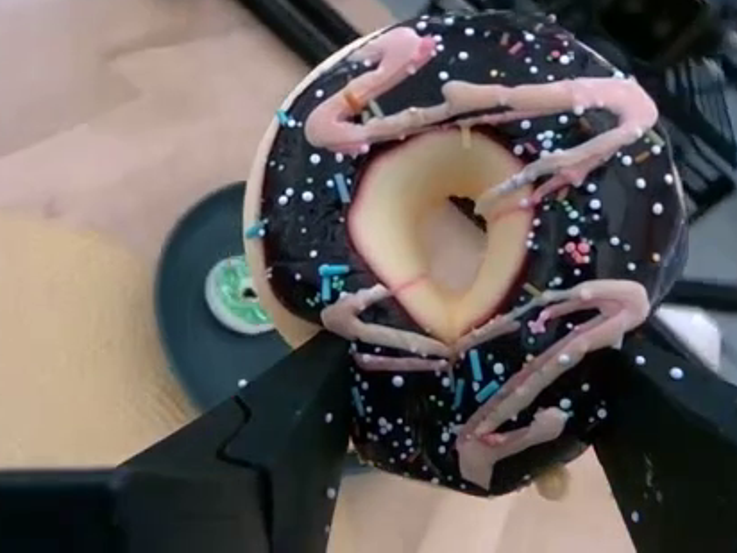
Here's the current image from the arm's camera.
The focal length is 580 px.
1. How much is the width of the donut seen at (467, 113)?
Approximately 6.0 cm.
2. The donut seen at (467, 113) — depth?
Looks like 9.3 cm.
